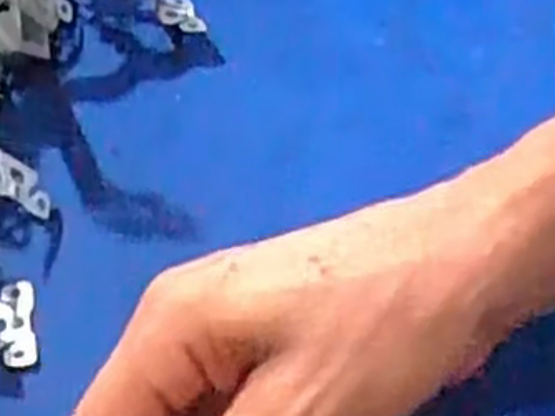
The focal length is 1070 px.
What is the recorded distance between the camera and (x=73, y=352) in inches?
14.53

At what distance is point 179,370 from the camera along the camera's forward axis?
11.32 inches

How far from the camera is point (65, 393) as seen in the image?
14.25 inches

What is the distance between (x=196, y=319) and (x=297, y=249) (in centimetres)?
3.4

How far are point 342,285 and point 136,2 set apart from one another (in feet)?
0.694

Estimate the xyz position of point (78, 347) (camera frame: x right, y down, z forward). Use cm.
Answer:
(-6.9, 4.8, 37.0)

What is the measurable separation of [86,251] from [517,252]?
16.4 cm

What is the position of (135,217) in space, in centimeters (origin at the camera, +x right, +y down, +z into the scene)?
(-5.3, 0.4, 39.8)

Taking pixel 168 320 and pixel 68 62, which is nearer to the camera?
pixel 168 320

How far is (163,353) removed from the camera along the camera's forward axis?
0.287m

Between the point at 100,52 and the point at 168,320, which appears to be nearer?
the point at 168,320

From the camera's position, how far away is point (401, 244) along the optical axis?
0.954ft

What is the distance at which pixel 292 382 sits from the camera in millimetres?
281

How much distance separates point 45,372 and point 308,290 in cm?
12.5

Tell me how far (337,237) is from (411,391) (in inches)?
1.77

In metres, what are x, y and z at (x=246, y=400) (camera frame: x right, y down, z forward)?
(-0.009, 0.051, 0.288)

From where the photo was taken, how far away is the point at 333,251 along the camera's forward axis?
0.291 meters

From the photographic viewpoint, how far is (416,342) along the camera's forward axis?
0.283 metres

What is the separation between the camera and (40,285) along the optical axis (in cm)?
38.5

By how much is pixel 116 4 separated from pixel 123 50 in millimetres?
24
